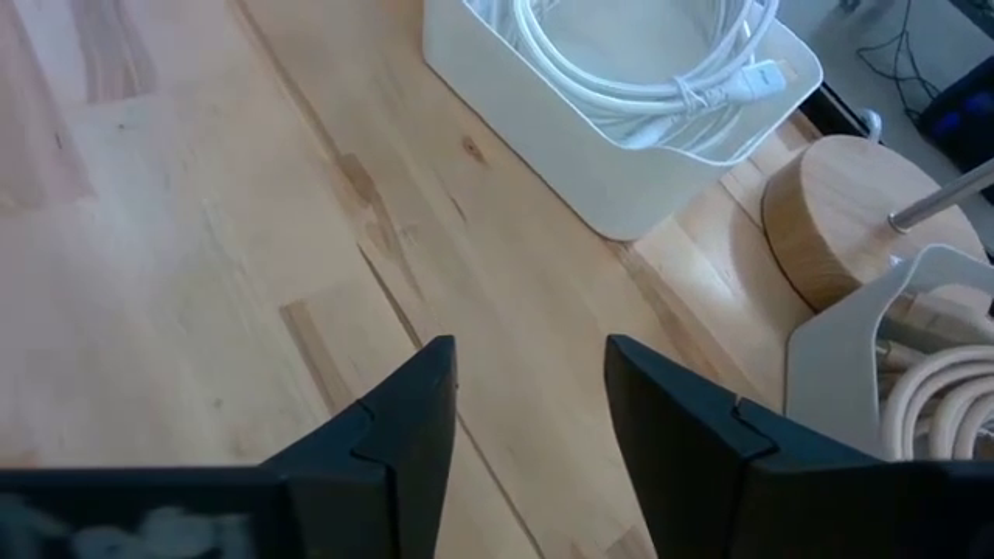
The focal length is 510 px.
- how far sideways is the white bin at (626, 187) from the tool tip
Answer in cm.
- I need to move sideways to line up with the white bin at (626, 187), and the move is 5.2 cm right.
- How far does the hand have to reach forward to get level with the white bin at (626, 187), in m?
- Along the tool axis, the white bin at (626, 187) sits beyond the tool tip by 0.148 m.
